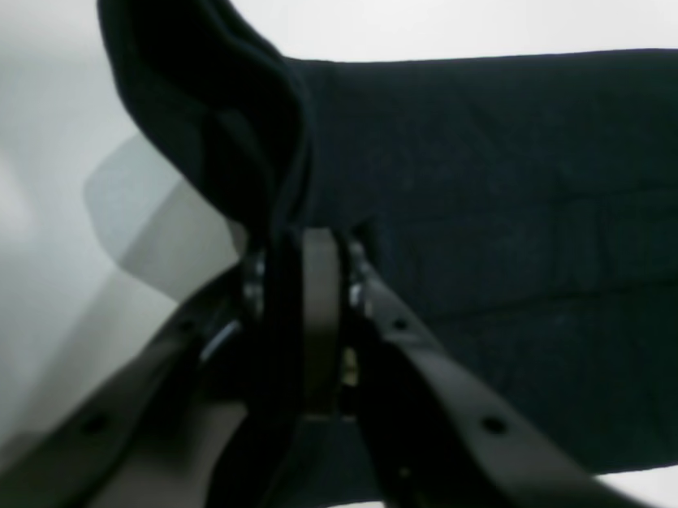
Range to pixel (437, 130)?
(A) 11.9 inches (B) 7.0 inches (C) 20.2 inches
B
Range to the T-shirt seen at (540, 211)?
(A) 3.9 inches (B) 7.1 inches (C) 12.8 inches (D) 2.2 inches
B
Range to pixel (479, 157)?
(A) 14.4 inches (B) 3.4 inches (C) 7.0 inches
C
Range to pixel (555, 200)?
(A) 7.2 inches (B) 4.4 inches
A
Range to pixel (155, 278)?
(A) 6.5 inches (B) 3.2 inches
A
